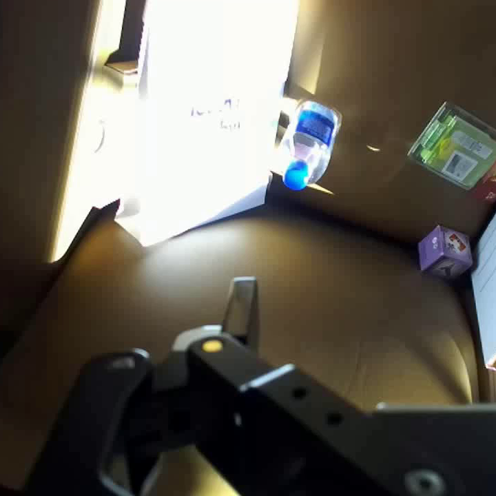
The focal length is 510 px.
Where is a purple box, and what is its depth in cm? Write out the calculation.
Pixel: (446, 249)
Edges: (419, 243), (472, 262)
Apparent size = √((472 - 419)² + (262 - 243)²) = 56 px
True size ≈ 9.3 cm
Depth = focal length × true size / apparent size = 510 × 9.3 / 56 = 84.7 cm
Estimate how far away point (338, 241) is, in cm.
82.0
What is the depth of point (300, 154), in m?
0.680
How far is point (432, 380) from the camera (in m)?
0.669
